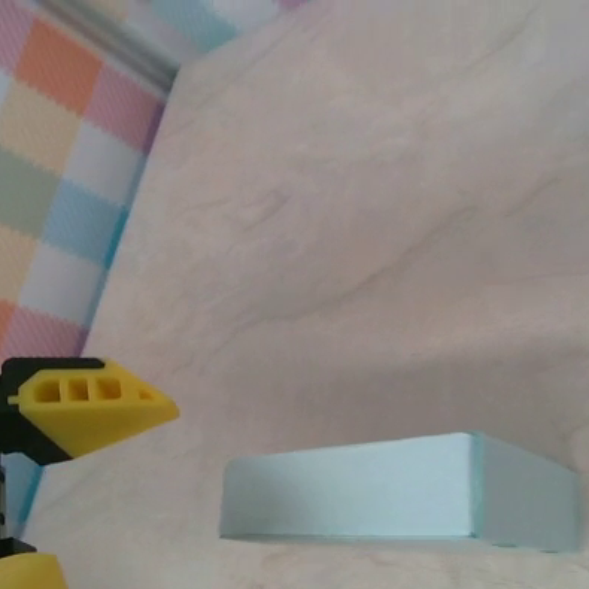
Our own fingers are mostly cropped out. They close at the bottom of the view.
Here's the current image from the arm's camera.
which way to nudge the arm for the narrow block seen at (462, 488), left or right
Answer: Right
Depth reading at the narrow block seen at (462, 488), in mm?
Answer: About 221 millimeters
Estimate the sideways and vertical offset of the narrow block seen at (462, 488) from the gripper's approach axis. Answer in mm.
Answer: Right: 41 millimeters / down: 69 millimeters
